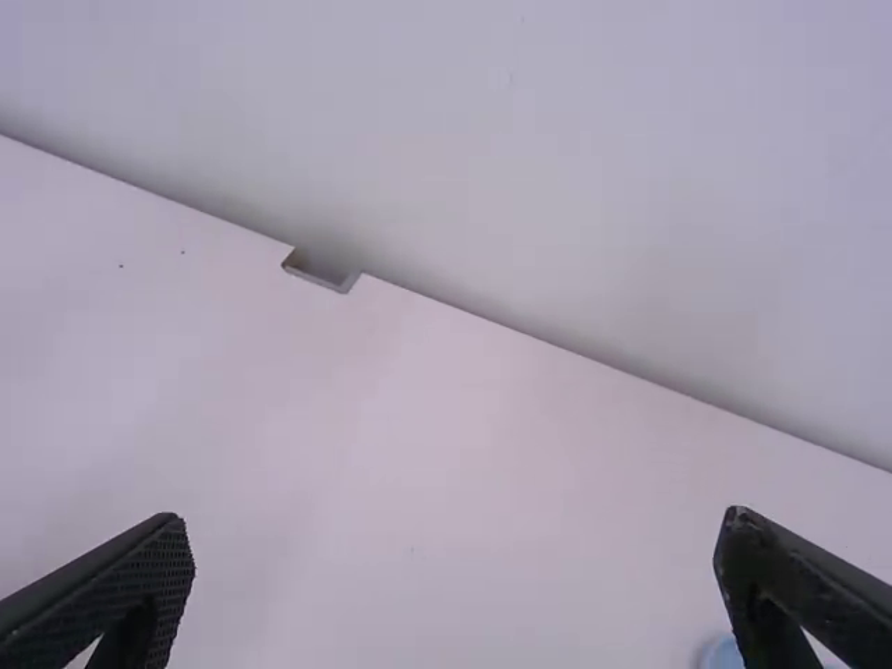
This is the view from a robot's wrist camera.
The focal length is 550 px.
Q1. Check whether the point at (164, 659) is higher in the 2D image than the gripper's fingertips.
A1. no

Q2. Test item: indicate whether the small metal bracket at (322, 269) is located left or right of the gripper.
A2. left

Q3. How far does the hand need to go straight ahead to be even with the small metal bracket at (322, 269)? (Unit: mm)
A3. 407 millimetres

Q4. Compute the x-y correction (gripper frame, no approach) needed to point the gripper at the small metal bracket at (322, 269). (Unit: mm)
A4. left 117 millimetres, then down 87 millimetres

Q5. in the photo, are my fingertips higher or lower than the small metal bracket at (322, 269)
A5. lower

